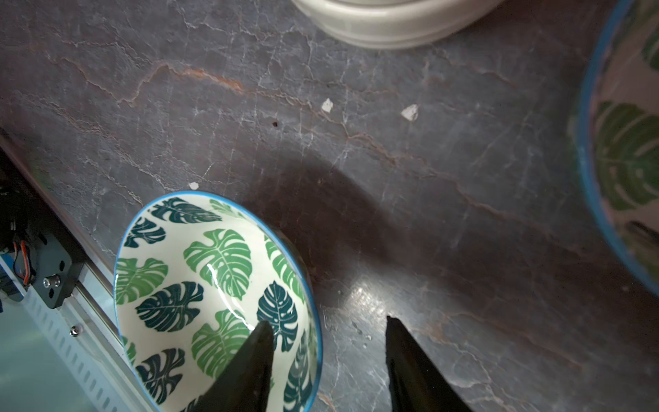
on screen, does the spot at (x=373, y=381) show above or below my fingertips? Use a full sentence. The spot at (x=373, y=381) appears below the fingertips in the picture.
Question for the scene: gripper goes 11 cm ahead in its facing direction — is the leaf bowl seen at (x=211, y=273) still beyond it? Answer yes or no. No
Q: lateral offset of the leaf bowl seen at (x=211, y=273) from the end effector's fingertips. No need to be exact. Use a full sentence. Lining my fingers up with the leaf bowl seen at (x=211, y=273) takes a sideways move of 8 cm left.
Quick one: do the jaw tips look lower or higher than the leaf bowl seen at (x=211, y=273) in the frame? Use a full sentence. In the frame, the jaw tips appear lower than the leaf bowl seen at (x=211, y=273).
